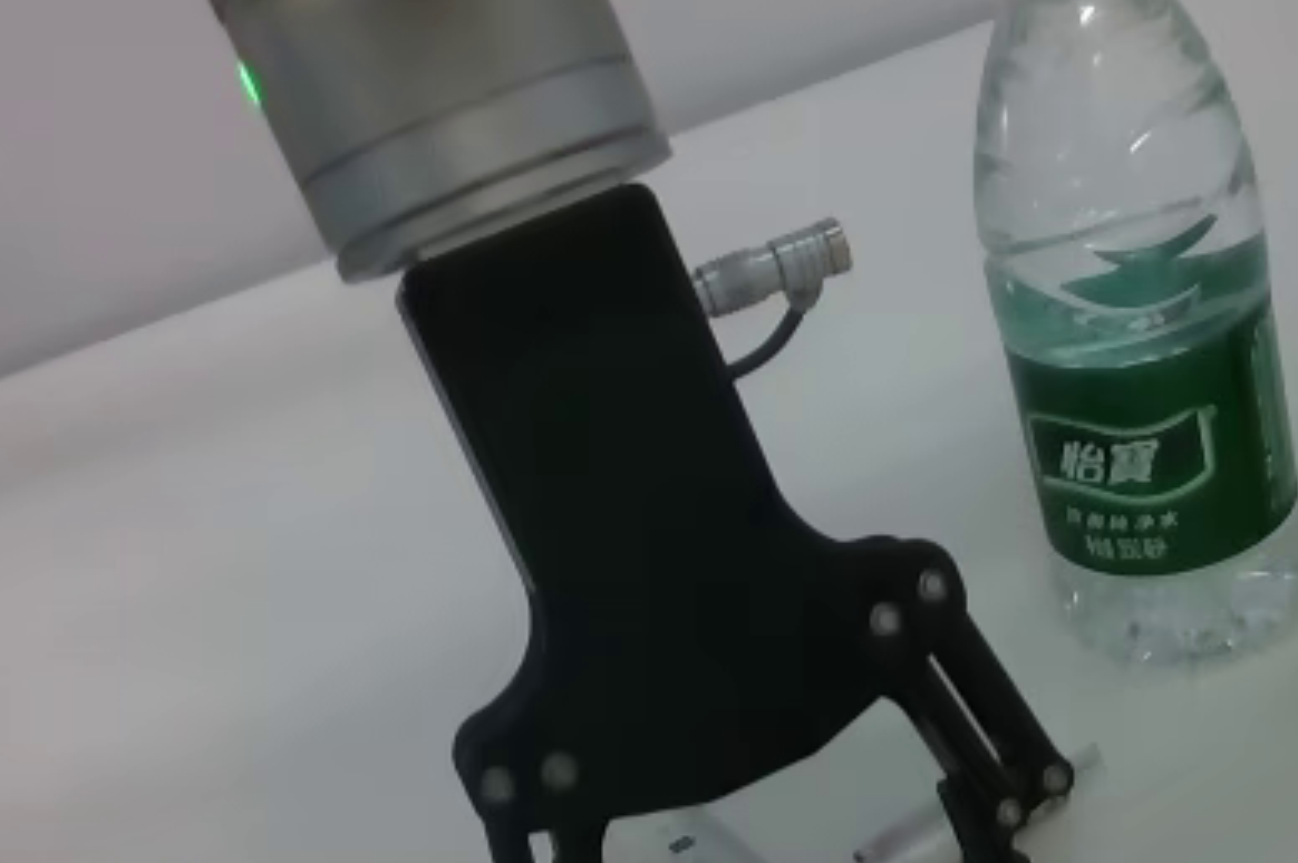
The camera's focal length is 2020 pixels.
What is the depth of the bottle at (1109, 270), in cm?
41.9
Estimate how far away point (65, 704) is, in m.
0.57
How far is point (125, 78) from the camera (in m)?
0.74
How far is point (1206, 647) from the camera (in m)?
0.46
